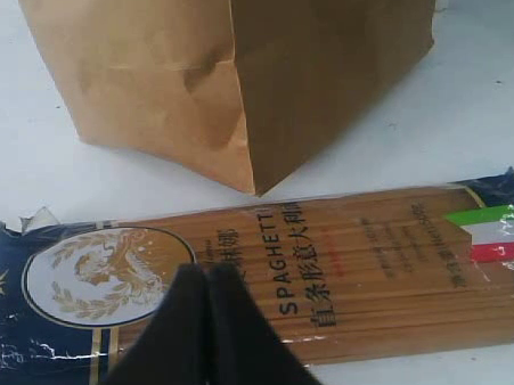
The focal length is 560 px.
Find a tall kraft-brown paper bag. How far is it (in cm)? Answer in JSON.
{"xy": [214, 39], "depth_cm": 20.2}
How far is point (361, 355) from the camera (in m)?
0.210
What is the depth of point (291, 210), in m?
0.261
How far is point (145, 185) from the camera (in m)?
0.291
